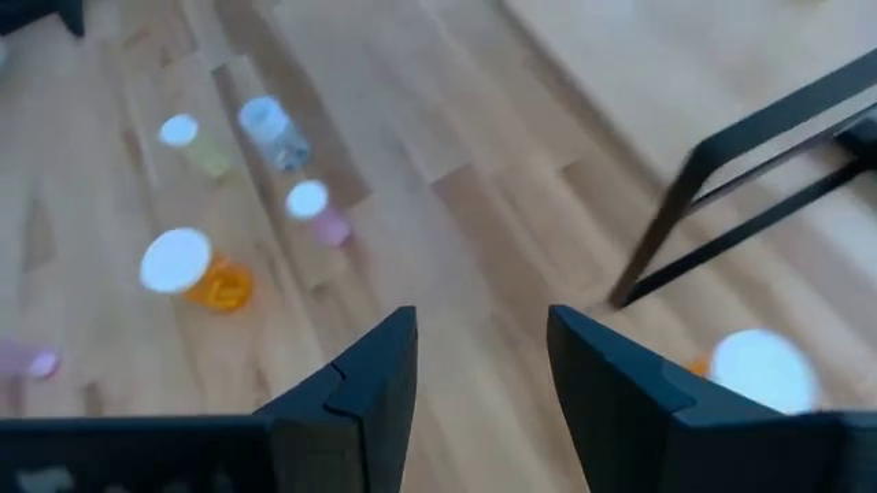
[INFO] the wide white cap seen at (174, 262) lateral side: left
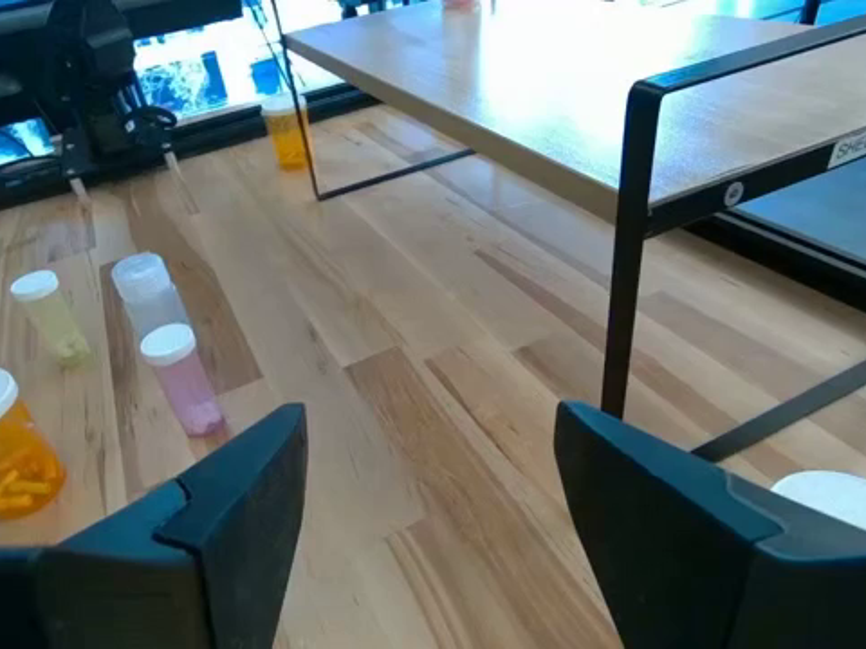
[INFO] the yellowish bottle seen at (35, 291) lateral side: left
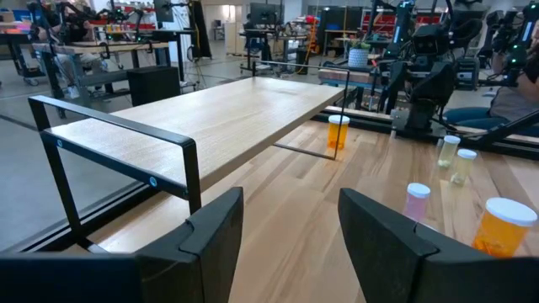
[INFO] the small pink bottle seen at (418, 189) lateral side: right
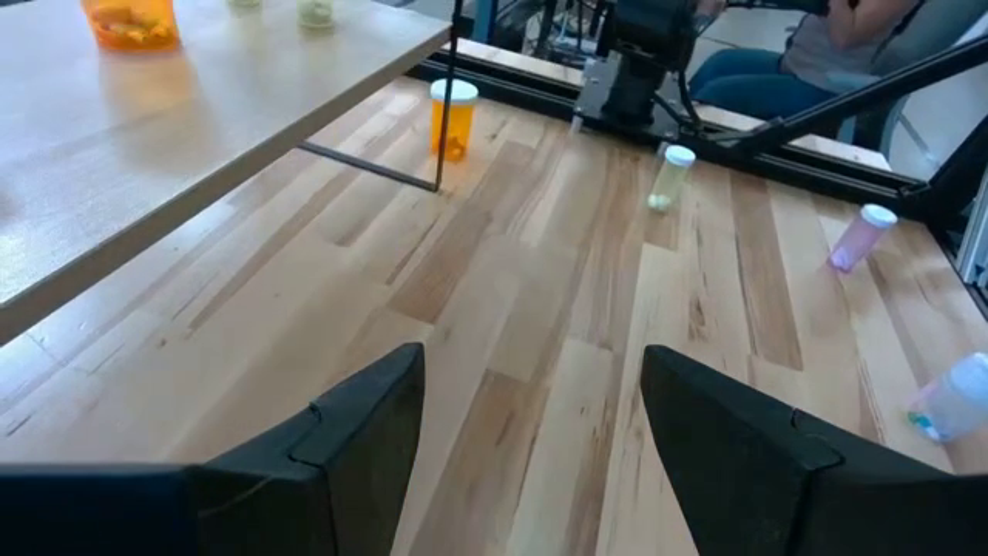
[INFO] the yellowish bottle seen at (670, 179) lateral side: right
